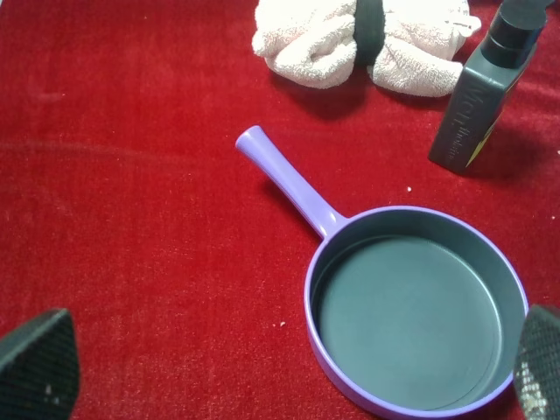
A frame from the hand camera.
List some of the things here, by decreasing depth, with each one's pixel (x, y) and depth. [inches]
- white towel: [309, 43], 17.1 in
- purple frying pan: [411, 312], 14.9 in
- dark gray bottle: [486, 81], 14.5 in

